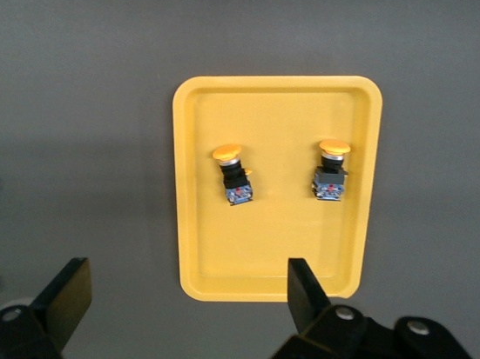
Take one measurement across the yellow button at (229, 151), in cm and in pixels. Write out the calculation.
True size ~ 3.8 cm
Edge pixels: (212, 156), (240, 149)
Size in pixels = sqrt((240 - 212)**2 + (156 - 149)**2) = 29 px
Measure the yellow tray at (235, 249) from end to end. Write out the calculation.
True size ~ 26.5 cm
Edge pixels: (176, 189), (371, 189)
Size in pixels = 371 - 176 = 195 px
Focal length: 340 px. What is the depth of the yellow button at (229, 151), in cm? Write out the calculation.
Depth = focal length * true size / size in pixels = 340 * 3.8 / 29 = 44.6 cm
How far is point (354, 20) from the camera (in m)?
0.43
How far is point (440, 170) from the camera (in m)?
0.47
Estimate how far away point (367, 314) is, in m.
0.54
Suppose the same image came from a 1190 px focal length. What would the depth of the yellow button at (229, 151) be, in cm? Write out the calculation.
Depth = focal length * true size / size in pixels = 1190 * 3.8 / 29 = 155.9 cm
